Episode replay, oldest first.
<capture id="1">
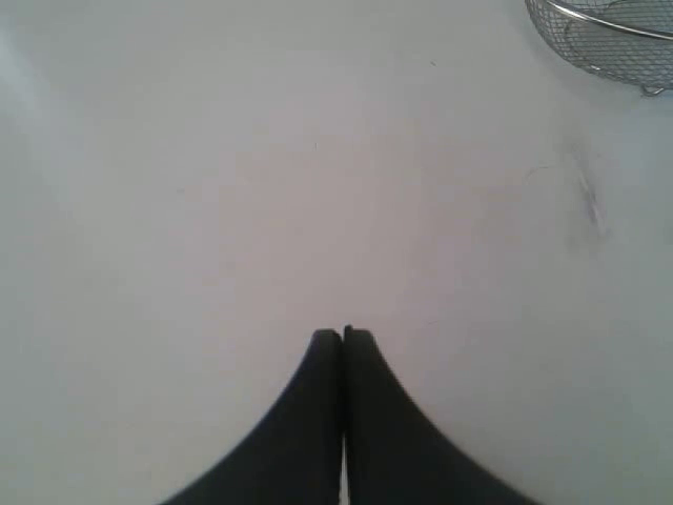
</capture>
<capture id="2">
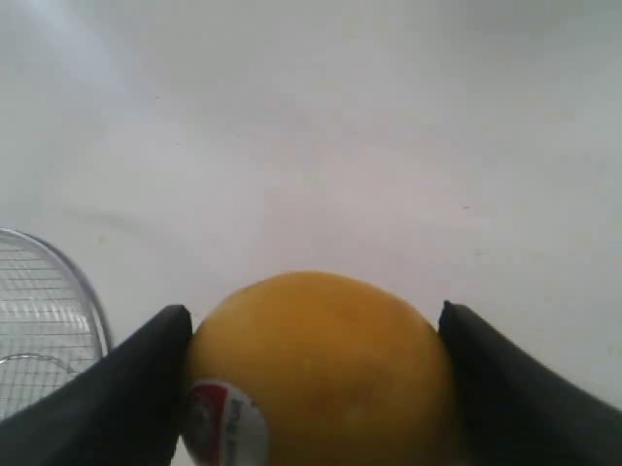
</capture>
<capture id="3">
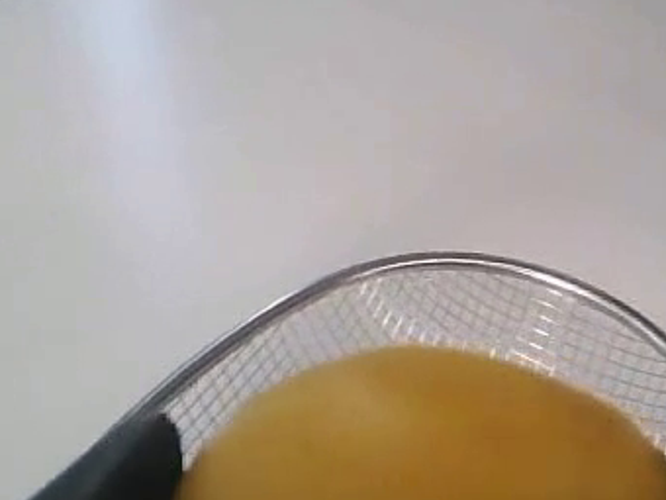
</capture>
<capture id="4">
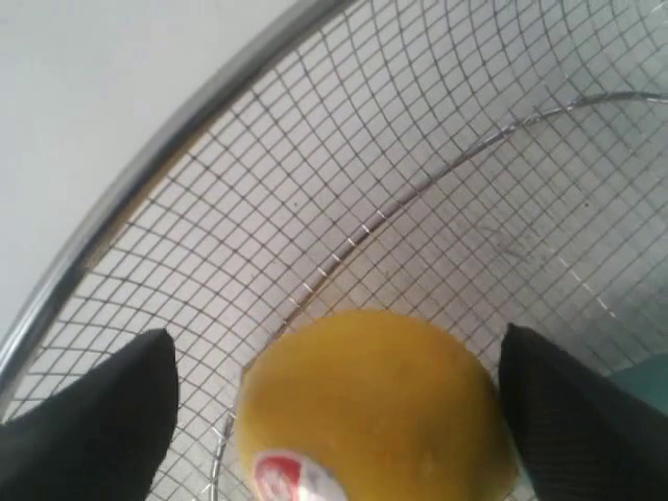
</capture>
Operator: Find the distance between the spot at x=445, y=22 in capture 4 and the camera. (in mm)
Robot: 164 millimetres
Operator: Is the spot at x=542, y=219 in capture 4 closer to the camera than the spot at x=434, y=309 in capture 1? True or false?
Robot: true
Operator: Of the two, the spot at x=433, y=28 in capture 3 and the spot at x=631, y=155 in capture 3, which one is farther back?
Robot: the spot at x=433, y=28 in capture 3
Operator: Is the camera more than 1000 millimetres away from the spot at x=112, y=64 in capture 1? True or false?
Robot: false
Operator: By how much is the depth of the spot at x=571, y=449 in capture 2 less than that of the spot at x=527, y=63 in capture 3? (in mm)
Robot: 503 millimetres
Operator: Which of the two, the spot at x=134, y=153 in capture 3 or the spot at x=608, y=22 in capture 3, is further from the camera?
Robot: the spot at x=608, y=22 in capture 3
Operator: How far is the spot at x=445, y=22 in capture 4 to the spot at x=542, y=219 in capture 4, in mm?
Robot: 73 millimetres
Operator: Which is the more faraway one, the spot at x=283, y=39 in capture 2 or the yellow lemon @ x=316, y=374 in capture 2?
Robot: the spot at x=283, y=39 in capture 2
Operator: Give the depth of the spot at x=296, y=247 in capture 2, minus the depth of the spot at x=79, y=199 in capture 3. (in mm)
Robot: -228 millimetres
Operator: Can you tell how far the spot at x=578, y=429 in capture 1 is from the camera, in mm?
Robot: 210 millimetres
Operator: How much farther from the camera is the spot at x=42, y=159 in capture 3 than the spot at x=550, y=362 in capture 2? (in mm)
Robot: 303 millimetres
